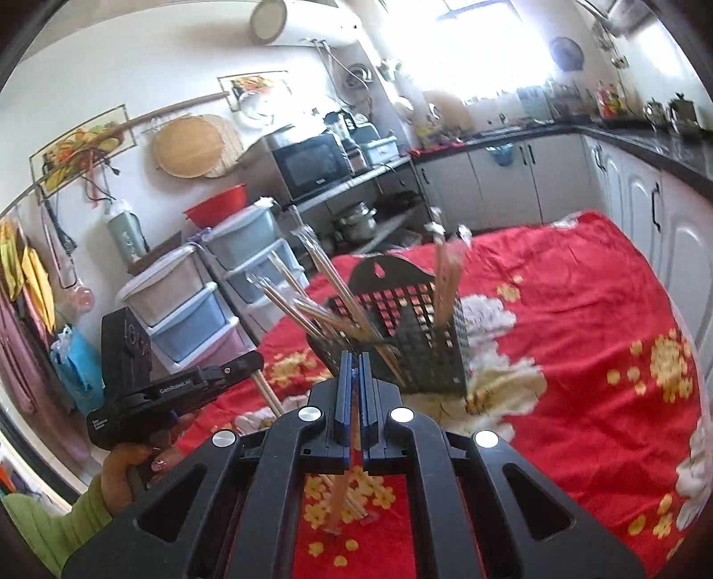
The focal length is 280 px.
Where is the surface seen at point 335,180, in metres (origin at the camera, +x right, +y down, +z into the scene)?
(-0.090, -0.553, 1.265)

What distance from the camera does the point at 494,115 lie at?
1.659 m

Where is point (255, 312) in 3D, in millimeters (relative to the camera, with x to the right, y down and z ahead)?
(-397, 77, 1048)

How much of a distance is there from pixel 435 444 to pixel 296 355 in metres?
0.447

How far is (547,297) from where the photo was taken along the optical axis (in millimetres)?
331

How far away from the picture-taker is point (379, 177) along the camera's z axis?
6.812ft

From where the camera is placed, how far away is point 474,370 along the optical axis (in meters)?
0.302

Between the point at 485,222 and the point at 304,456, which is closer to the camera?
the point at 304,456

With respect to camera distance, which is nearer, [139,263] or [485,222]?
[139,263]

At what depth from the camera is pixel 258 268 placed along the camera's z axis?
1.034 metres

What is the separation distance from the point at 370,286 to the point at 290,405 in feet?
0.698

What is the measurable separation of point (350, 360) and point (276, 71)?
208.1cm

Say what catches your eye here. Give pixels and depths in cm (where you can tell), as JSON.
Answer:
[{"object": "black mesh basket", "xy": [415, 339]}, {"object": "red floral tablecloth", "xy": [579, 356], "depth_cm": 22.5}, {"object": "green sleeve", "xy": [75, 518]}]

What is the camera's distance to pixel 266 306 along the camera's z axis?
41.84 inches

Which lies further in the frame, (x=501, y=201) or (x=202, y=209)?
(x=501, y=201)

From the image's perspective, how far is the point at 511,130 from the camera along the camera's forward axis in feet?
4.571

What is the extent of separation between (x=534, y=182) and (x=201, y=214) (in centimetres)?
187.9

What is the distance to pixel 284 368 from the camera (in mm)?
468
